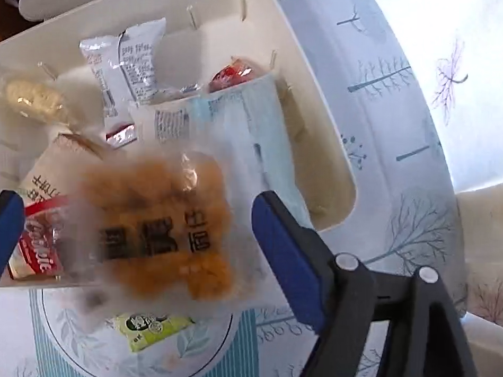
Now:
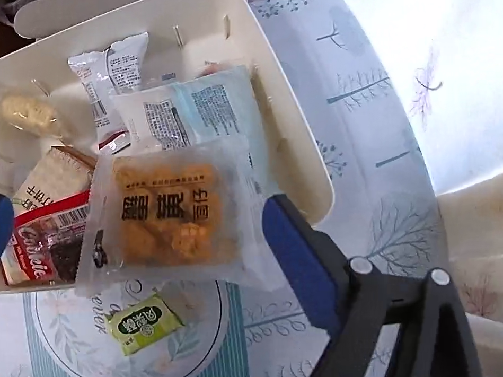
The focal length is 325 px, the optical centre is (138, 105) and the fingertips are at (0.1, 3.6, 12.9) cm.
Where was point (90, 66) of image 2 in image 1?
[101, 52]
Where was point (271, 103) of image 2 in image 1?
[291, 90]
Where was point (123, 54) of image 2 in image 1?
[137, 42]
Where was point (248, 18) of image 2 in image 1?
out of view
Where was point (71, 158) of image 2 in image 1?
[79, 146]
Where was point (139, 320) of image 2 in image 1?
[148, 317]
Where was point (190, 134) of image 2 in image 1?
[202, 126]
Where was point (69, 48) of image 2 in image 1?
[77, 30]
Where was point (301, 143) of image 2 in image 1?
[323, 133]
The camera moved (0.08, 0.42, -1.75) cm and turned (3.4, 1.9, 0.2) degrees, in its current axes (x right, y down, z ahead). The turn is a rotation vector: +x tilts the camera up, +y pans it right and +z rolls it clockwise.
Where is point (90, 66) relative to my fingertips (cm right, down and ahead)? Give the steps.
Match in image 1: (101, 52)
Lens distortion: small
With the camera's turn undone = (101, 52) rotated by (-3.4, -1.9, -0.2) degrees = (90, 72)
Parallax in y = 72 − 66 = 6 px, too small to triangulate
Depth by eye ≈ 32.9 cm
Right of the camera = (x − centre x) × depth / focal length = (90 − 138) × 32.9 / 325 = -4.9 cm
Down from the camera = (y − centre y) × depth / focal length = (66 − 105) × 32.9 / 325 = -3.9 cm
From the fingertips = (right, down, depth) − fingertips = (-4.9, -3.9, 32.9) − (0.1, 3.6, 12.9) = (-5.0, -7.5, 20.0) cm
Between the fingers? no
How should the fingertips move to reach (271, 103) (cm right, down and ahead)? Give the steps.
Match in image 1: (291, 90)
Lens distortion: too large to triangulate
Depth by eye ≈ 27.1 cm
Right of the camera ≈ 11.8 cm
Down from the camera ≈ -0.2 cm
From the fingertips = (right, down, depth) − fingertips = (11.8, -0.2, 27.1) − (0.1, 3.6, 12.9) = (11.7, -3.8, 14.2) cm
Between the fingers? no
